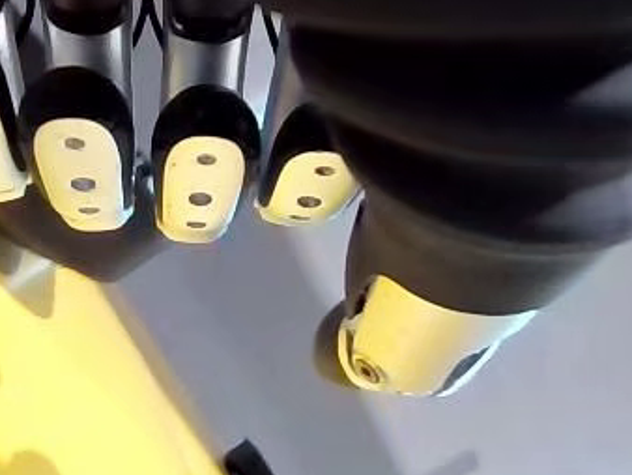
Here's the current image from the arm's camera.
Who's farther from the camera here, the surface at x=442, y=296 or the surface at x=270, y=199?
the surface at x=270, y=199
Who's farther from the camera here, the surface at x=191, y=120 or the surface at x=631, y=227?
the surface at x=191, y=120
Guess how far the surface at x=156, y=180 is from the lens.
about 11.5 centimeters
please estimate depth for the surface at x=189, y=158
about 10.9 centimeters
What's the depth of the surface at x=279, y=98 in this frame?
about 11.6 centimeters
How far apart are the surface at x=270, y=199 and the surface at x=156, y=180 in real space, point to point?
about 2.6 centimeters
